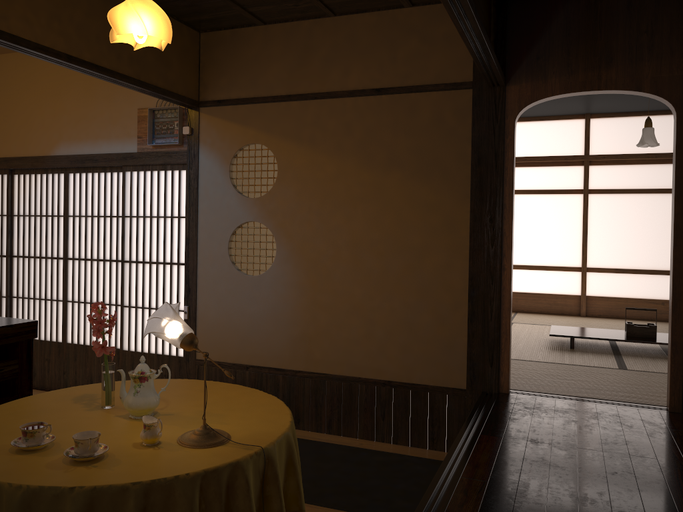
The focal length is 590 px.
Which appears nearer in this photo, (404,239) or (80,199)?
(404,239)

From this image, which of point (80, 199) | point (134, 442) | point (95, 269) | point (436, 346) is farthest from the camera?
point (95, 269)

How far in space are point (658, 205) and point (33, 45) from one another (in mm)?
11000

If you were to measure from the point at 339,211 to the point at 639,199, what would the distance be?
899 centimetres

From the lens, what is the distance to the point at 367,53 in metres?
4.19

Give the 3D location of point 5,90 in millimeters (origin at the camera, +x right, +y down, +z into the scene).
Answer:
(-3099, -1371, 5455)

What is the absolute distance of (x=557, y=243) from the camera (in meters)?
11.6

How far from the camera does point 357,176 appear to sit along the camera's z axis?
4.22m

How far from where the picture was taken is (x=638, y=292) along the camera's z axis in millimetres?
11160

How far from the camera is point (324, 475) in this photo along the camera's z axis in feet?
11.7

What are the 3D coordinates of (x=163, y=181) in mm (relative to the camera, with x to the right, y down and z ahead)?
(-2040, -655, 6759)

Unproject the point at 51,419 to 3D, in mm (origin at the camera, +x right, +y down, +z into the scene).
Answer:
(-1180, 735, 2402)

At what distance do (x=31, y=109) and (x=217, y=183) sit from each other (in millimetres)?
2100

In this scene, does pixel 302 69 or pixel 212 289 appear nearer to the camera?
pixel 302 69

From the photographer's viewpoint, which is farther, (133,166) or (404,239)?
(133,166)

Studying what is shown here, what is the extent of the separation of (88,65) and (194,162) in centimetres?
124

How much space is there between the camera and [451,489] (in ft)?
7.87

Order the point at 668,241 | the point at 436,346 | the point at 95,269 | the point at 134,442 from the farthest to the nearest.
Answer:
1. the point at 668,241
2. the point at 95,269
3. the point at 436,346
4. the point at 134,442

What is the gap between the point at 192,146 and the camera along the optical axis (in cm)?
471

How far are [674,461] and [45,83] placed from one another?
547cm

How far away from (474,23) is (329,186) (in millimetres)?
1850

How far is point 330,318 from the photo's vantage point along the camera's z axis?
4301 mm

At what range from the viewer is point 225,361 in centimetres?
462
